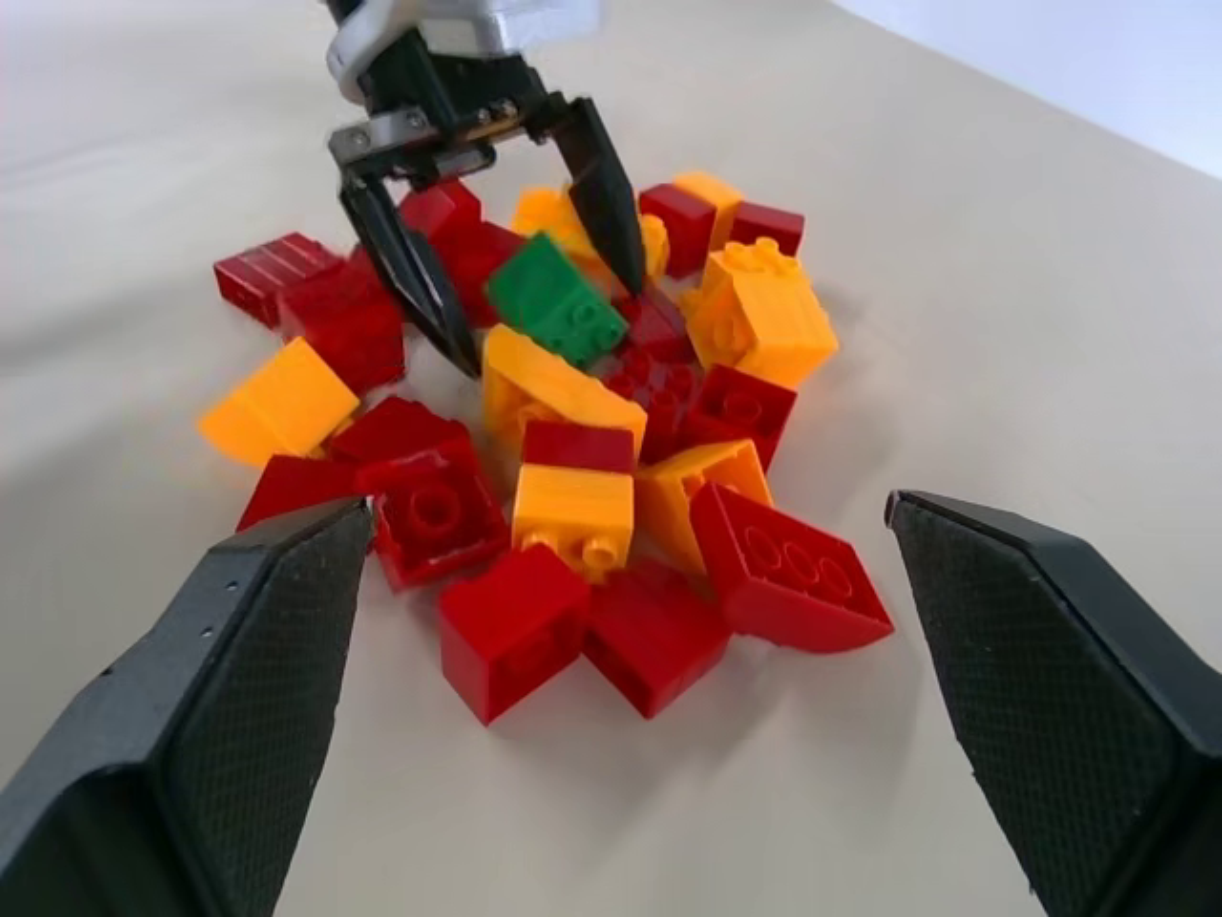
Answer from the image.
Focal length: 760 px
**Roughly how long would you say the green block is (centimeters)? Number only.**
4

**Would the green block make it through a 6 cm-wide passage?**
Yes

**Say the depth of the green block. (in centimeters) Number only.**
24

